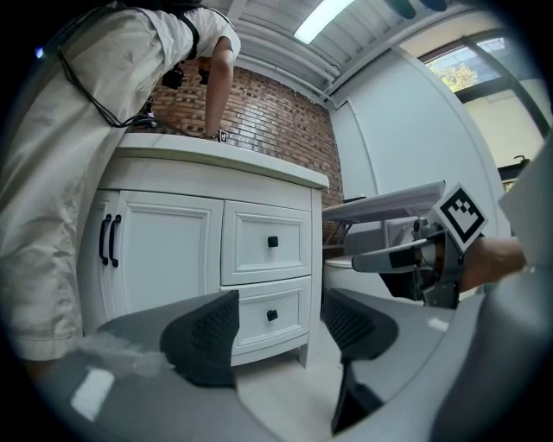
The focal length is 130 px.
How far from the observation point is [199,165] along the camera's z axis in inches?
12.01

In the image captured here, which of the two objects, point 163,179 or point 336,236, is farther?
point 336,236

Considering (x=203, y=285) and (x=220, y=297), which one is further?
(x=203, y=285)

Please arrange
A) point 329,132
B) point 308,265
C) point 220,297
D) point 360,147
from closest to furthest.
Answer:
1. point 220,297
2. point 308,265
3. point 360,147
4. point 329,132

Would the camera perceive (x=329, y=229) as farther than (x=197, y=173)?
Yes

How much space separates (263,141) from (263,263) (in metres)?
0.939

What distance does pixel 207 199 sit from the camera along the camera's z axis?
1.016 ft

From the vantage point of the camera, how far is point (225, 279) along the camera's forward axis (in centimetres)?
30.5

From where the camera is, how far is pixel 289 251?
401 millimetres

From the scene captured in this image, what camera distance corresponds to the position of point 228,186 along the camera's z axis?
0.338 m

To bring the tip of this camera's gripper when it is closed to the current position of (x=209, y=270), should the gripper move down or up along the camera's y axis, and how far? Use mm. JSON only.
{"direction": "down", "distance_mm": 68}

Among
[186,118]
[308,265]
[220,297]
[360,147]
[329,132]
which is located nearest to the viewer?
[220,297]

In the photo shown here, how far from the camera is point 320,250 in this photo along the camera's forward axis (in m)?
0.451

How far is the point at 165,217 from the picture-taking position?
0.851ft

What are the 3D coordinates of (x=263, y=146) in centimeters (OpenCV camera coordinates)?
(-10.7, -58.3, 91.4)

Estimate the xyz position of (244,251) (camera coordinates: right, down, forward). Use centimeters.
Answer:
(-8.9, 8.0, 34.0)

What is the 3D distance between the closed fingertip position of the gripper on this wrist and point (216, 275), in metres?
0.262

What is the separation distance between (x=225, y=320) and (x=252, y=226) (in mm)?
296

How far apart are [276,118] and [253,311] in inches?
53.76

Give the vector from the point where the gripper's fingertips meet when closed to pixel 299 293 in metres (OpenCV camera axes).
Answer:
(0.062, 0.179, 0.282)

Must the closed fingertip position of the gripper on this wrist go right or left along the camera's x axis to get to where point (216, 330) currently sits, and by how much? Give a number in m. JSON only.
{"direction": "left", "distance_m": 0.043}

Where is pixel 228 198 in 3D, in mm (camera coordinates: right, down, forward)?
(-133, -65, 335)

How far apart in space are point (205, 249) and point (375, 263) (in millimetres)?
340

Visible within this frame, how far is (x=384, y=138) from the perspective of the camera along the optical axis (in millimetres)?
889

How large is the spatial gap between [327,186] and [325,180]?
0.024m

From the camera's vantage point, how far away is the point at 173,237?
0.264m

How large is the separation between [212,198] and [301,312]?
454 mm
